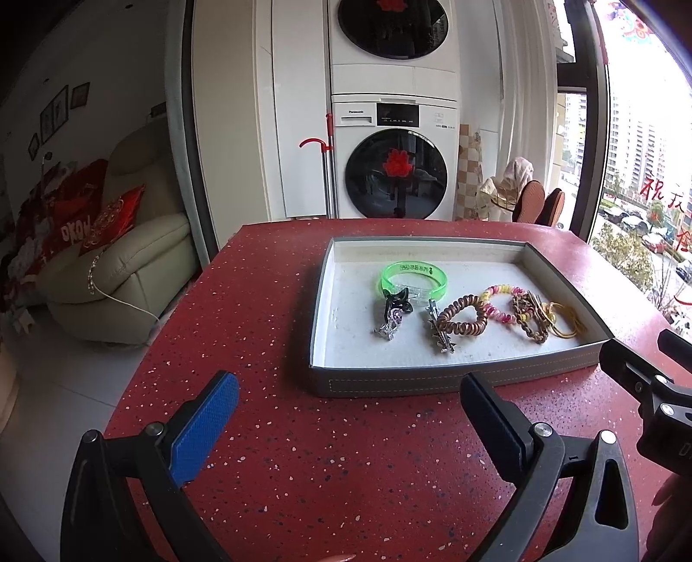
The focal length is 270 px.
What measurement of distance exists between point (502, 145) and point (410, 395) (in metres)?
1.413

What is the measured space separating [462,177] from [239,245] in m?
1.236

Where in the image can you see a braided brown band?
(528, 320)

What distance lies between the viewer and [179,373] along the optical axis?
20.8cm

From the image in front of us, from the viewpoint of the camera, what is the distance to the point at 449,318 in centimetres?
22.8

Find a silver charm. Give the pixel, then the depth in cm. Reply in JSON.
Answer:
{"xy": [396, 309], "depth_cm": 24.5}

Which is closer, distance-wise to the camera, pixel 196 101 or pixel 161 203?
pixel 196 101

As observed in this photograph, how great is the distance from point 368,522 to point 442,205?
4.539 ft

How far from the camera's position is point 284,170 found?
1166mm

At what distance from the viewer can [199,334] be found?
25.2 cm

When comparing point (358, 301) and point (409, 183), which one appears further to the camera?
point (409, 183)

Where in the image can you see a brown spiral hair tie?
[461,320]

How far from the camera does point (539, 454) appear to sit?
52mm

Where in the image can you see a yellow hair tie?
(562, 322)

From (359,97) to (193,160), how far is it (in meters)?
0.755

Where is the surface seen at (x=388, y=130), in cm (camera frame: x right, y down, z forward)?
(17.8, -74.9, 103.7)

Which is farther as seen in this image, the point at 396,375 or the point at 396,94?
the point at 396,94

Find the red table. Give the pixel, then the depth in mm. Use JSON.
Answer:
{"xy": [260, 303], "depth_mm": 294}

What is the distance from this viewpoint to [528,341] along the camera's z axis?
0.215 meters

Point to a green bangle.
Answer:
(411, 279)

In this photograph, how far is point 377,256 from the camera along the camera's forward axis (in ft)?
1.140

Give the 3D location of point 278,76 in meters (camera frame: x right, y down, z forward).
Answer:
(-0.323, -1.003, 0.884)

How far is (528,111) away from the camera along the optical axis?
78.5cm
